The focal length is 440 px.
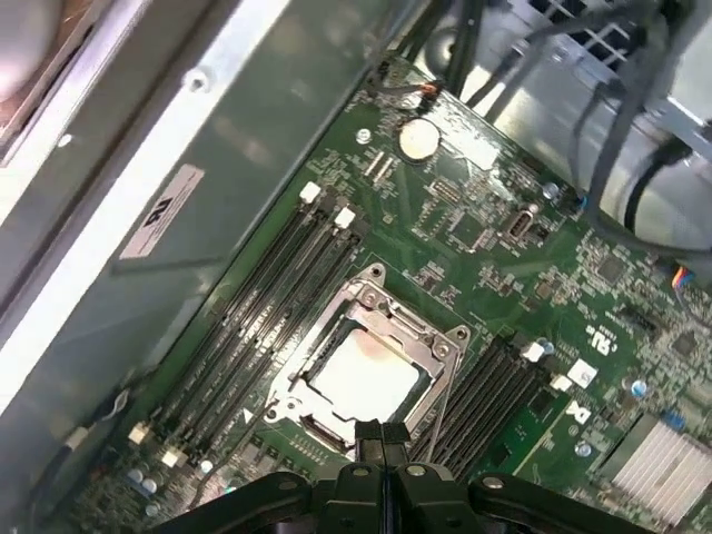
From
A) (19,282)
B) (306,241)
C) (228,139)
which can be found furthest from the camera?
(306,241)

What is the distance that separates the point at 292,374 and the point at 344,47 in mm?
158

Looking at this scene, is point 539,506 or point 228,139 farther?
point 228,139

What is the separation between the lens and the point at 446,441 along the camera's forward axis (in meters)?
0.238

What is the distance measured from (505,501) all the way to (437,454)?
14.4 centimetres

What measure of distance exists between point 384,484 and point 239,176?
113mm

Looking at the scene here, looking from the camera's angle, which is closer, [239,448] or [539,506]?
[539,506]

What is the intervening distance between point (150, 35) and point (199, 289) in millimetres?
153

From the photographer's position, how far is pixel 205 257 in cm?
18.7

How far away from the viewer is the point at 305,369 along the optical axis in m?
0.233

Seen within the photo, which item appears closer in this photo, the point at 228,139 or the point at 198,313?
the point at 228,139

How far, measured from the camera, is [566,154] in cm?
24.4

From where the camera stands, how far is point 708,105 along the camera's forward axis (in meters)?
0.147

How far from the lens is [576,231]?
0.768ft

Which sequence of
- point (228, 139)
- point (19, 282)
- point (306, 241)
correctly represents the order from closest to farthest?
point (19, 282), point (228, 139), point (306, 241)

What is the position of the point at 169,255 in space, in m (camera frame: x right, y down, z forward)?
(-0.062, -0.006, 0.146)

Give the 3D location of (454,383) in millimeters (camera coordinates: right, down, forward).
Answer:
(53, 60, 237)

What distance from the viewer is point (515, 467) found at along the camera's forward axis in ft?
0.683

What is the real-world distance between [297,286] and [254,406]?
70mm

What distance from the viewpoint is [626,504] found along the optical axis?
0.245m

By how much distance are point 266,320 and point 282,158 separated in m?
0.086

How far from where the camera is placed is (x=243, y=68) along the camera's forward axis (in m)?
0.081

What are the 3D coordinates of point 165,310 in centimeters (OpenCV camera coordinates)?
(-8.3, 1.7, 19.1)
